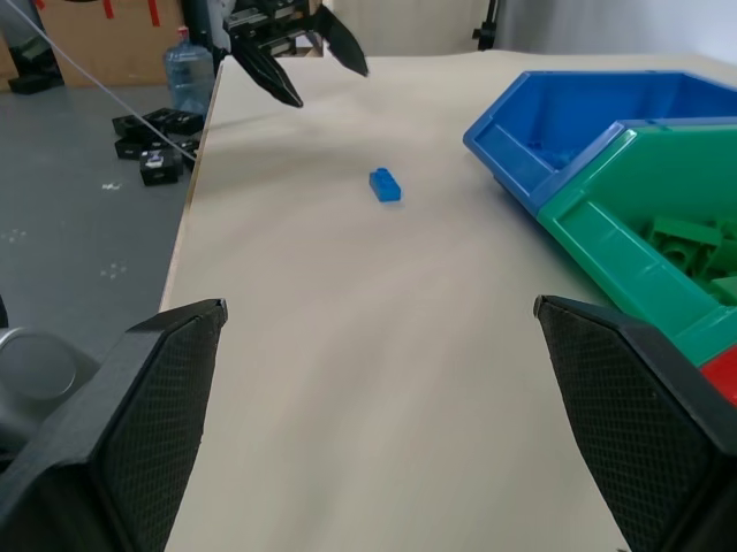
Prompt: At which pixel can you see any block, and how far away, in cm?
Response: (385, 183), 32.2 cm

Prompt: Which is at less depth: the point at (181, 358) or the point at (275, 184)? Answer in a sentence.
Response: Comparing the point at (181, 358) and the point at (275, 184), the smaller distance from the camera belongs to the point at (181, 358).

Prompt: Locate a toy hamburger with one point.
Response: I don't see any toy hamburger in this image.

